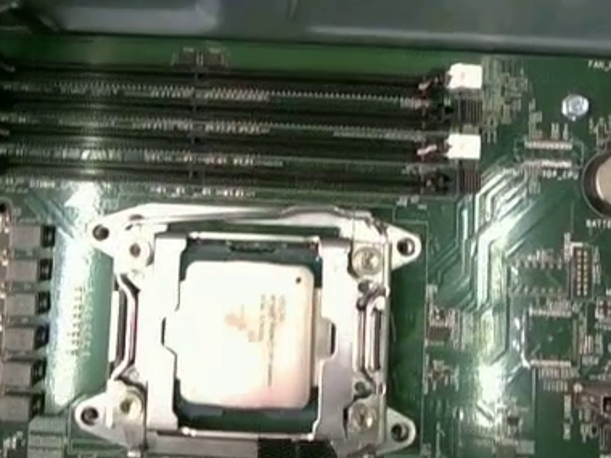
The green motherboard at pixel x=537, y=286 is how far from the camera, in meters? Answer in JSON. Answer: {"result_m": 0.204}
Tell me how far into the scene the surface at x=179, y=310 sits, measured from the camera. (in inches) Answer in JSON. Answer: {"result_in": 7.4}
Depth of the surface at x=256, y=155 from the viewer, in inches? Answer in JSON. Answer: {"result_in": 7.7}
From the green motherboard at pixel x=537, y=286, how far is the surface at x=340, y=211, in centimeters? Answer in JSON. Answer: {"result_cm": 6.6}
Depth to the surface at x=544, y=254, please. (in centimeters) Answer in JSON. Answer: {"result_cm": 20.4}
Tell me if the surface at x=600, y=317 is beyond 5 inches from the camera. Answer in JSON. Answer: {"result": true}
